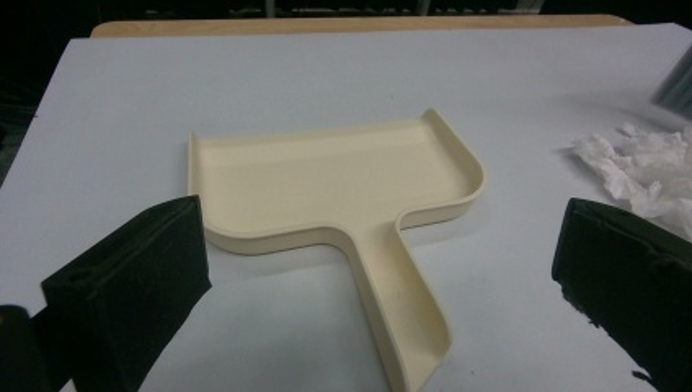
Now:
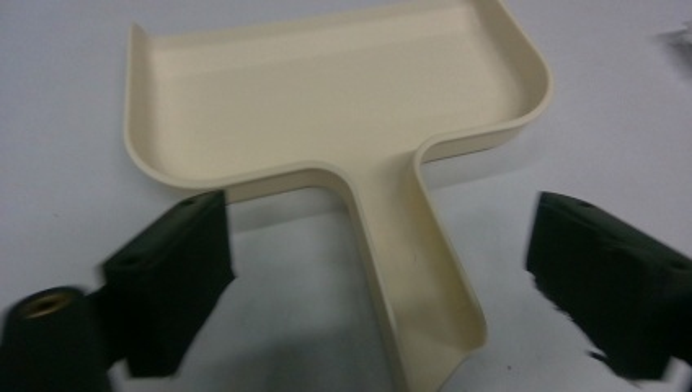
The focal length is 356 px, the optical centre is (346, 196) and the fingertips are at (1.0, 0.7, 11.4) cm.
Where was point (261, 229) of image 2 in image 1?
[285, 273]
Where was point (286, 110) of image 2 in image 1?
[301, 189]
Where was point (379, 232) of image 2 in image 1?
[373, 274]
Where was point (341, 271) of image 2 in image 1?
[344, 305]
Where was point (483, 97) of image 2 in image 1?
[440, 184]
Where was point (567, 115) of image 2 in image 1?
[500, 198]
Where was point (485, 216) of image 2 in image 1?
[448, 266]
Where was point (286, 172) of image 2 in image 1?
[306, 229]
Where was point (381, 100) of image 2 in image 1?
[369, 184]
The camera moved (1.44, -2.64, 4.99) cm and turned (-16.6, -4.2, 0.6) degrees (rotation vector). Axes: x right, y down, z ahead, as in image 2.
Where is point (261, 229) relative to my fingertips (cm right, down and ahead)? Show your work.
Match in image 1: (285, 273)
Lens distortion: small
Without the rotation = (285, 273) rotated by (16.6, 4.2, -0.6) degrees = (313, 169)
Disparity in y = 169 − 229 = -60 px
Pixels from centre = 169 − 196 = -27 px
Depth = (focal length × move down − pixels from centre × move ahead) ÷ disparity = (356 × (-2.64) − (-27) × 4.99) ÷ (-60) = (-939.84 − (-134.73)) ÷ (-60) = -805.11 ÷ (-60) = 13.4 cm
Right of the camera = (x − centre x) × depth ÷ focal length = (261 − 346) × 13.4 ÷ 356 = -3.2 cm
Down from the camera = (y − centre y) × depth ÷ focal length = (229 − 196) × 13.4 ÷ 356 = 1.2 cm
From the fingertips = (right, down, depth) − fingertips = (-3.2, 1.2, 13.4) − (1.0, 0.7, 11.4) = (-4.2, 0.5, 2.0) cm
Is that point where the fingertips would close? no
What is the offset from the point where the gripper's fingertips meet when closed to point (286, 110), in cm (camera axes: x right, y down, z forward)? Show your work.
Match in image 1: (301, 189)
Lens distortion: small
Without the rotation = (301, 189) rotated by (16.6, 4.2, -0.6) degrees = (325, 83)
Disparity in x = 325 − 286 = 39 px
Pixels from centre = 325 − 346 = -21 px
Depth = (focal length × move right − pixels from centre × move ahead) ÷ disparity = (356 × 1.44 − (-21) × 4.99) ÷ 39 = (512.64 − (-104.79)) ÷ 39 = 617.43 ÷ 39 = 15.8 cm
Right of the camera = (x − centre x) × depth ÷ focal length = (286 − 346) × 15.8 ÷ 356 = -2.7 cm
Down from the camera = (y − centre y) × depth ÷ focal length = (110 − 196) × 15.8 ÷ 356 = -3.8 cm
From the fingertips = (right, down, depth) − fingertips = (-2.7, -3.8, 15.8) − (1.0, 0.7, 11.4) = (-3.7, -4.5, 4.4) cm
Is that point where the fingertips would close? no
